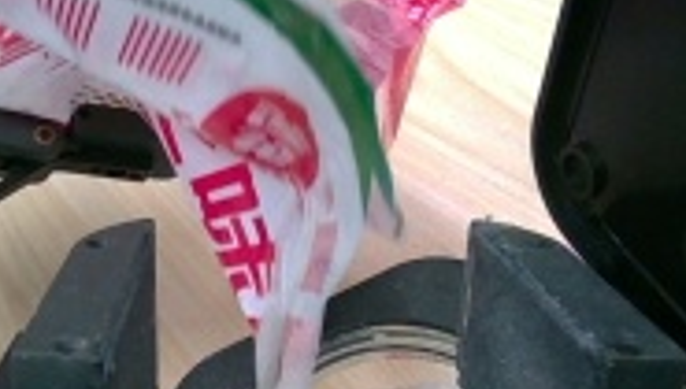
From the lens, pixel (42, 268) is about 0.297 m away.
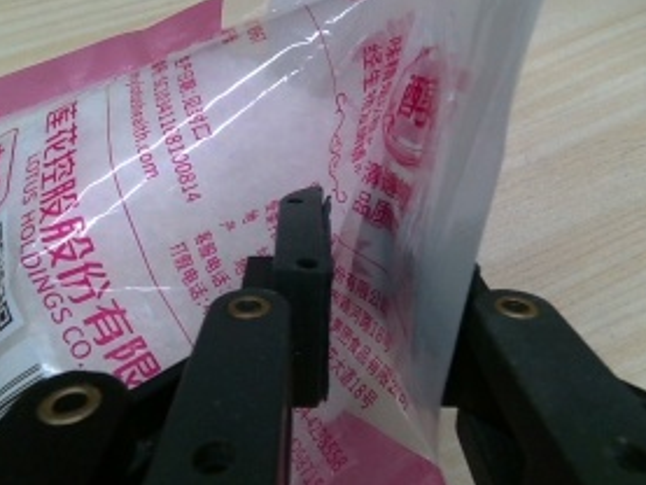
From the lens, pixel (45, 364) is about 0.084 m away.
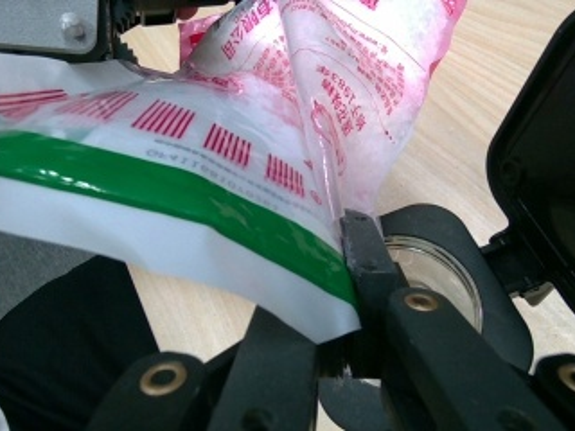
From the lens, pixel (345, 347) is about 0.079 m away.
